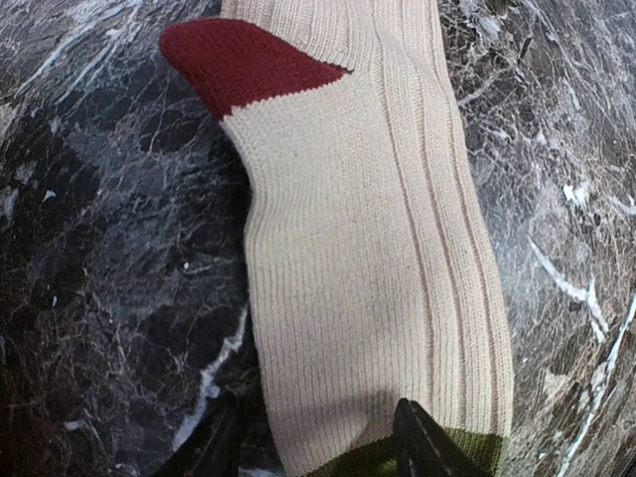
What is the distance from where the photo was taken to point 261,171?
9.0 centimetres

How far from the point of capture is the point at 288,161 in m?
0.09

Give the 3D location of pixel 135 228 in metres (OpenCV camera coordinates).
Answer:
(-0.053, -0.004, 0.094)

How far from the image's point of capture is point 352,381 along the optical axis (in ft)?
0.30

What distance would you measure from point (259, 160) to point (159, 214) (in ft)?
0.11

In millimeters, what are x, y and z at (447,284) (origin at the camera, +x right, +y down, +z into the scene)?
(41, 13, 96)

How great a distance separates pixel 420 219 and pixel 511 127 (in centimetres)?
5.7

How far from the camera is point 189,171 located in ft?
0.32

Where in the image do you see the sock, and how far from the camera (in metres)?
(368,278), 0.094 metres

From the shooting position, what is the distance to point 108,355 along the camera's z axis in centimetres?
9.2

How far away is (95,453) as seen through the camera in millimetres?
89

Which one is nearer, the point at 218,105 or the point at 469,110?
the point at 218,105

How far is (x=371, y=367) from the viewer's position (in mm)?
92

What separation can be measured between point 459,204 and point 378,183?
0.03 m

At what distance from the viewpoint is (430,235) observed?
0.318ft

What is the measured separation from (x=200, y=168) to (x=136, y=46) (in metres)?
0.05
